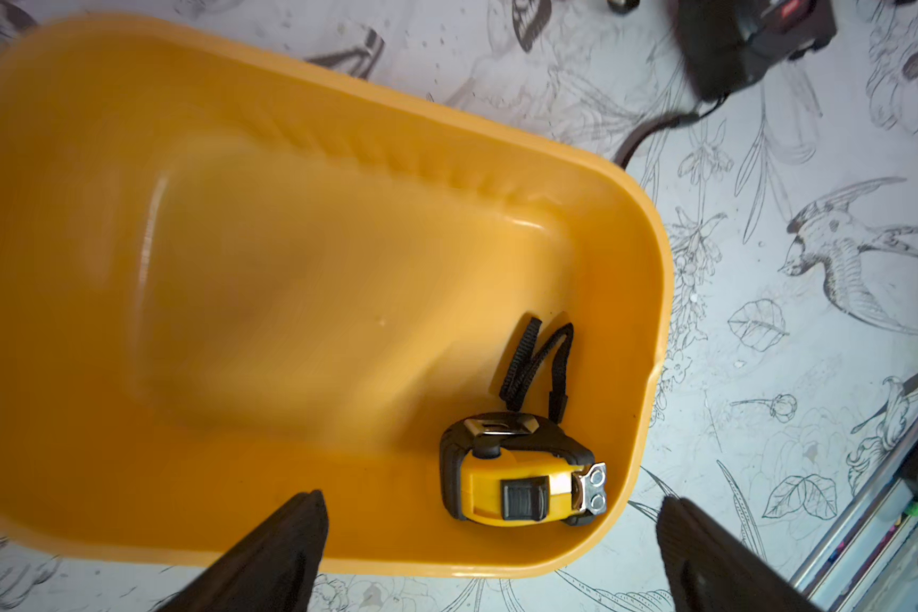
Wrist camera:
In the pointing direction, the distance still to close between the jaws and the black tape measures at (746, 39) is 15.6 cm.
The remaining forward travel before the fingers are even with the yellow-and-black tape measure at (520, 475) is 4.0 cm.
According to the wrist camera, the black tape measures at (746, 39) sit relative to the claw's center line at 12.2 cm up.
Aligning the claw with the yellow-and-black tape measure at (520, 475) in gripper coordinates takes 0.9 cm to the right and 3.3 cm down.
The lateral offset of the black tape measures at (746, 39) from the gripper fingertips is 12.6 cm to the right.
